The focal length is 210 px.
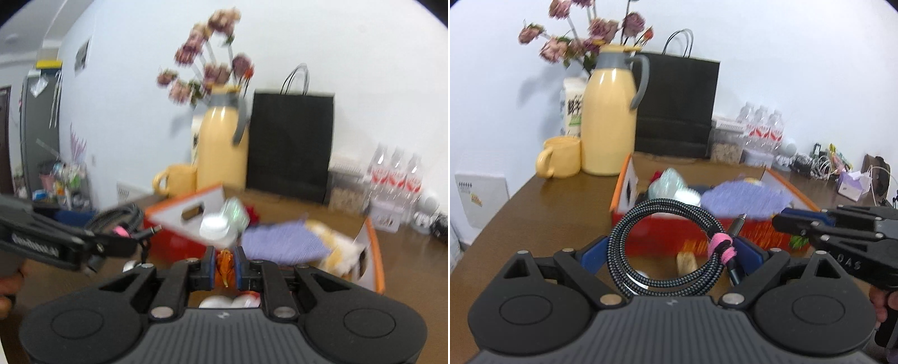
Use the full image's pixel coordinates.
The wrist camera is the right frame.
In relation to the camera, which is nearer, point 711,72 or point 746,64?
point 711,72

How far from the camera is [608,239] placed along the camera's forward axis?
14.1 cm

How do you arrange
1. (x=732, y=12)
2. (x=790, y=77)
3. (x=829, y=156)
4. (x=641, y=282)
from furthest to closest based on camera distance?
(x=829, y=156) → (x=790, y=77) → (x=732, y=12) → (x=641, y=282)

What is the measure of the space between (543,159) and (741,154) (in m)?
0.601

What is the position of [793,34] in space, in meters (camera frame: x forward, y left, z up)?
(0.574, -0.492, 0.622)

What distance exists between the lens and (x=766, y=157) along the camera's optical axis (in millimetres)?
656

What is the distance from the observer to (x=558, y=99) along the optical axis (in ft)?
2.030

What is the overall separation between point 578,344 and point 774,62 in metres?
0.892

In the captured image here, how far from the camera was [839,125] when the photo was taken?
760 millimetres

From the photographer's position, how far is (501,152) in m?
0.662

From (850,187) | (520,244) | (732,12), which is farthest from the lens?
(850,187)

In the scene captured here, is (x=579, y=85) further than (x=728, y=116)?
No

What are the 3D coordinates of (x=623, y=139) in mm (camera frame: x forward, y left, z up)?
(476, 115, 111)

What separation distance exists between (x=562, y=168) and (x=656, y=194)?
10.03 inches

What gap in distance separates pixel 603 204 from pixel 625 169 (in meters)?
0.083

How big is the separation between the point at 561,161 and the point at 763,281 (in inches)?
18.73

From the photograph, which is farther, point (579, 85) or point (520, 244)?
point (579, 85)

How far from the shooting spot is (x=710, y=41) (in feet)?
1.944

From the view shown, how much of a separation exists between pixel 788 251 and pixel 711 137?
17.38 inches

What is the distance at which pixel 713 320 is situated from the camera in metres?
0.050

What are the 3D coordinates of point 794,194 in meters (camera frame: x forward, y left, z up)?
(0.365, -0.242, -0.015)

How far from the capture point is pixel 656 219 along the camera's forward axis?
23.4 centimetres

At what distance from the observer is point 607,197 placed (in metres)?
0.398
